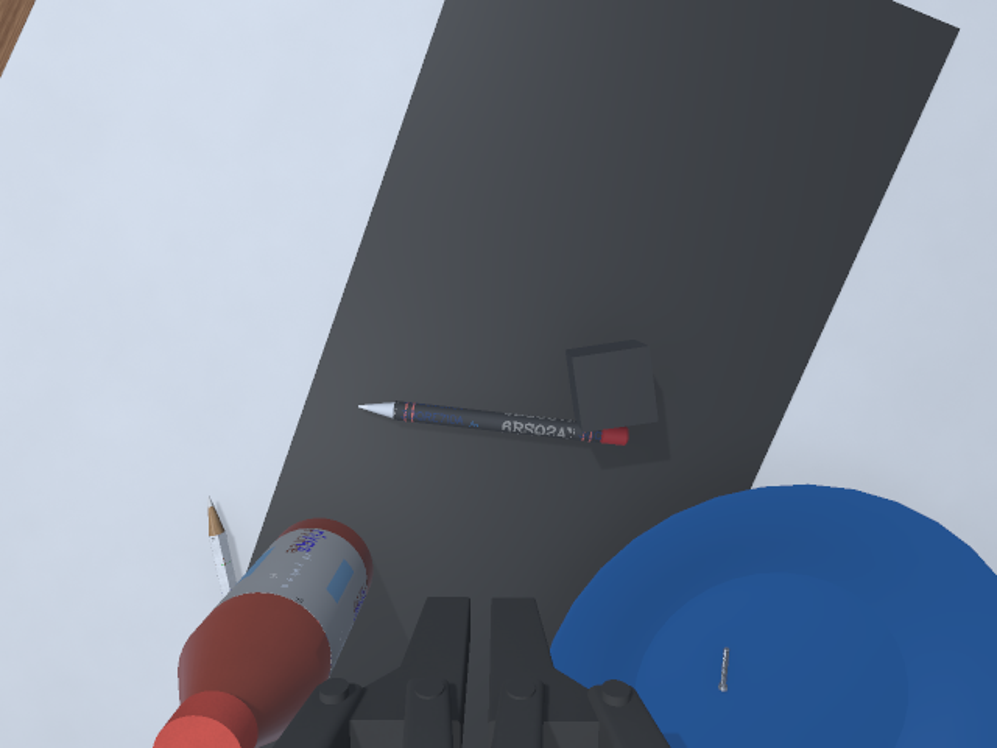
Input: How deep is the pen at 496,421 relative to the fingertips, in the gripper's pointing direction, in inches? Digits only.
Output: 7.7
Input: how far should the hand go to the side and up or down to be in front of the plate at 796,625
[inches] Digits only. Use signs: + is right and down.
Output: 6.5, 4.6
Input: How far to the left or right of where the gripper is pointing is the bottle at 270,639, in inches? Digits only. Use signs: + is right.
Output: -3.3
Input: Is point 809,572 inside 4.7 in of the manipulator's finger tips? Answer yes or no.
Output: No
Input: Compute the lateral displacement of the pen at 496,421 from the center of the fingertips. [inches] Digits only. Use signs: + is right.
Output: 0.1
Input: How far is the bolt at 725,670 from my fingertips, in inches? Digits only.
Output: 10.7
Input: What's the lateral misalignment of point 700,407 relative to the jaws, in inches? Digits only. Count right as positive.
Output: 4.3
